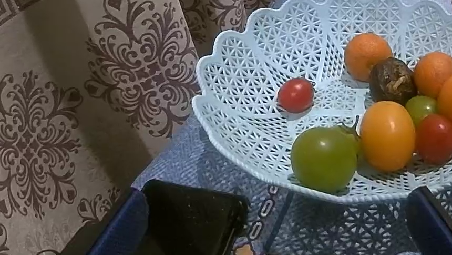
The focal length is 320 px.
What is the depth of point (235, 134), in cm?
20.0
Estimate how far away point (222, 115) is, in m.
0.20
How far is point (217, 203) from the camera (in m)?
0.19
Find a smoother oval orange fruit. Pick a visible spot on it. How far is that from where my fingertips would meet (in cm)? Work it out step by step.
Where the fingertips would meet: at (273, 185), depth ≈ 13.1 cm
Smoother oval orange fruit: at (388, 136), depth ≈ 17.4 cm
Forward = object depth − fingertip depth = 17.4 − 13.1 = 4.3 cm
Right of the fingertips ≈ 6.5 cm
Down from the fingertips ≈ -1.5 cm
Straight-line distance = √(forward² + right² + down²) = √(4.3² + 6.5² + (-1.5)²) = 7.9 cm
